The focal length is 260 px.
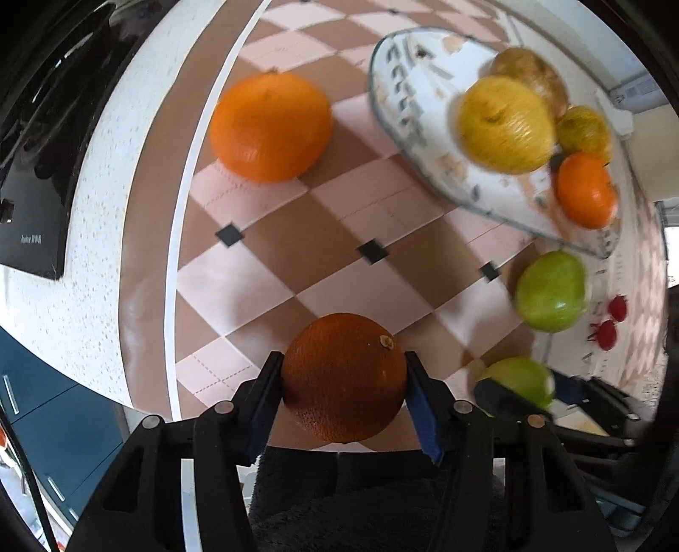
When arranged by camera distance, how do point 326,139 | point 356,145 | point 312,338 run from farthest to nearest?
point 356,145 → point 326,139 → point 312,338

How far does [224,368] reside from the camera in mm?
147

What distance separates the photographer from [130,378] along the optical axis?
5.52 inches

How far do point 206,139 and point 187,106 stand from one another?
42 mm

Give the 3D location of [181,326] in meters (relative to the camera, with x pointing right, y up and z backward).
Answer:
(-0.102, -0.024, -0.142)

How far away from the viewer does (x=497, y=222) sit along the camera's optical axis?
155mm

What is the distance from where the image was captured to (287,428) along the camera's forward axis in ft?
0.501

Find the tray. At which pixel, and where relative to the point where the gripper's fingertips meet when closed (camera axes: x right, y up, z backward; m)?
(407, 106), offset (0.043, 0.153, -0.005)

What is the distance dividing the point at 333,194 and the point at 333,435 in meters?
0.124

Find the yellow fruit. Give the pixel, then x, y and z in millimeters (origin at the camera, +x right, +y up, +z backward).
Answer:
[504, 125], at (81, 81, -91)

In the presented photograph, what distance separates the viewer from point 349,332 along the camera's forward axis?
3.42 inches

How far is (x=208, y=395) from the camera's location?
147 millimetres

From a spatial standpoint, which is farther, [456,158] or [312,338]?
[456,158]

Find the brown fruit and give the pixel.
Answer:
[530,71]

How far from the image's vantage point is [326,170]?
0.144 metres

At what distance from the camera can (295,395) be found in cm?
8.6

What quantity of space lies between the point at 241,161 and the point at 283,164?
0.068 feet

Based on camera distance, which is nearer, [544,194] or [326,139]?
[326,139]

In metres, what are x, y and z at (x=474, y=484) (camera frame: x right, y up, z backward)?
(0.029, -0.043, -0.039)

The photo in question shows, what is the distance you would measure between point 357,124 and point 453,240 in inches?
3.82

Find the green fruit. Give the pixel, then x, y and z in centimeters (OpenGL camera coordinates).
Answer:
(520, 377), at (10.8, -5.4, -12.3)
